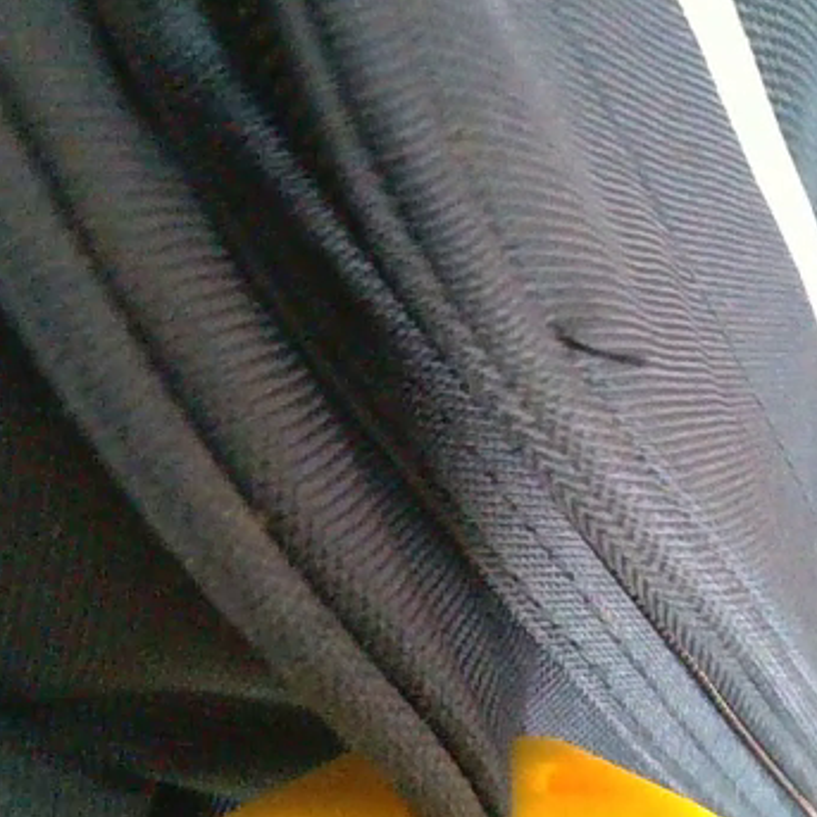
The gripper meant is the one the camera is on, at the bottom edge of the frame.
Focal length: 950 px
- Does the bag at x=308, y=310 sit on the left-hand side of the gripper in this picture? Write 1 for yes and 0 for no.
= 1
- What's the camera's distance to the bag (mm)? Number only.
= 70
- End effector frame, image vertical: up or down toward the bag?
= up
